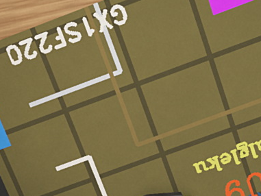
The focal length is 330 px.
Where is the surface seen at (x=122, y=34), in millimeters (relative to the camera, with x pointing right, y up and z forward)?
(-5, 41, 217)

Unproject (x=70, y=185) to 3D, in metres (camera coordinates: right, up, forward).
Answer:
(-0.042, -0.061, 0.228)

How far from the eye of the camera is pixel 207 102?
224 mm

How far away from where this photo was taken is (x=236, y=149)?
0.746 ft

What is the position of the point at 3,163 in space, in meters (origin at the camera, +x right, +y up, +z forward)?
(-0.087, -0.045, 0.225)

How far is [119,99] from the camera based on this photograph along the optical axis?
222 mm

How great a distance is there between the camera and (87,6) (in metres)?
0.215

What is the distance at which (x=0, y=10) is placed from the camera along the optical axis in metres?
0.214

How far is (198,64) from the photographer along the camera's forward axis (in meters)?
0.220

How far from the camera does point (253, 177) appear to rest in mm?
230

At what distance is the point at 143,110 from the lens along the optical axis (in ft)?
0.732

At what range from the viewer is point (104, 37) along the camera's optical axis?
217 millimetres
